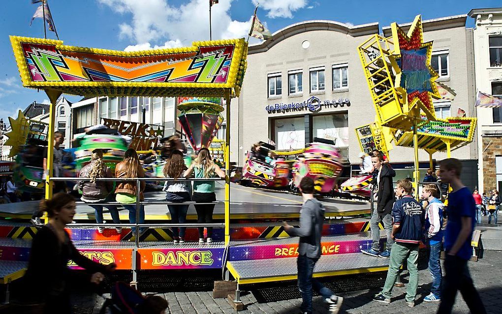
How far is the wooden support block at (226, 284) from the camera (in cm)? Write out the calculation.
Edge pixels: (213, 285), (236, 285)
Physical span ≈ 33.0 cm
Span in the image = 236 - 213 = 23 px
Focal length ≈ 350 px
Distance = focal length × physical span / span in the image = 350 × 33.0 / 23 = 502.2 cm
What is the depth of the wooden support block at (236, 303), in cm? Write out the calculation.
Edge pixels: (228, 294), (242, 310)
Physical span ≈ 28.0 cm
Span in the image = √((242 - 228)² + (310 - 294)²) = 21 px
Distance = focal length × physical span / span in the image = 350 × 28.0 / 21 = 466.7 cm
